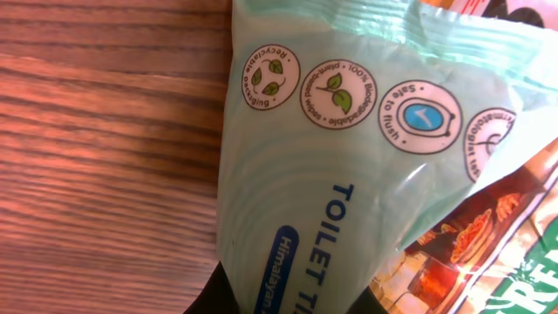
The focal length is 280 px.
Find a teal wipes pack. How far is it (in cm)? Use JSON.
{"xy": [384, 88], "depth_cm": 6.7}
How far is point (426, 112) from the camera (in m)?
0.067
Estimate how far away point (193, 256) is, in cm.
11.1
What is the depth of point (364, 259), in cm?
6.0
